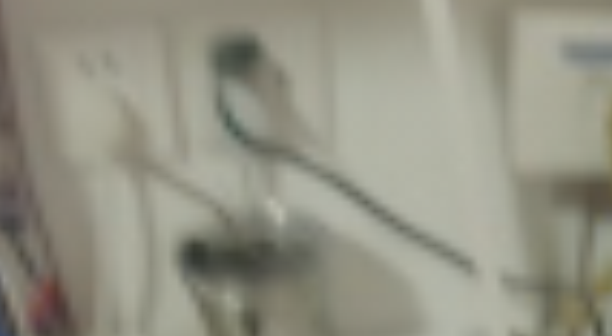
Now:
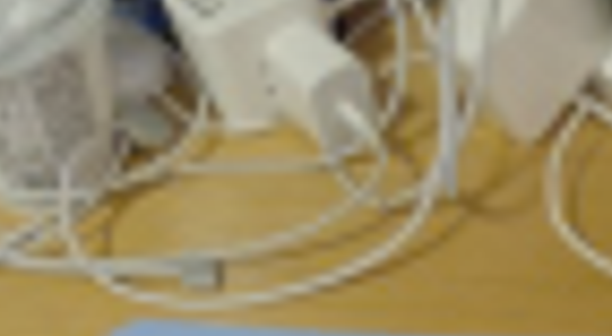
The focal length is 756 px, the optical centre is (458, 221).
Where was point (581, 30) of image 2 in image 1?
out of view
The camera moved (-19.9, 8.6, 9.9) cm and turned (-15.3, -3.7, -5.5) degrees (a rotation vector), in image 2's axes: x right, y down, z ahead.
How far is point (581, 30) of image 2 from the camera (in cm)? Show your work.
Match in image 1: out of view, so can't triangulate
Estimated depth: about 31.2 cm
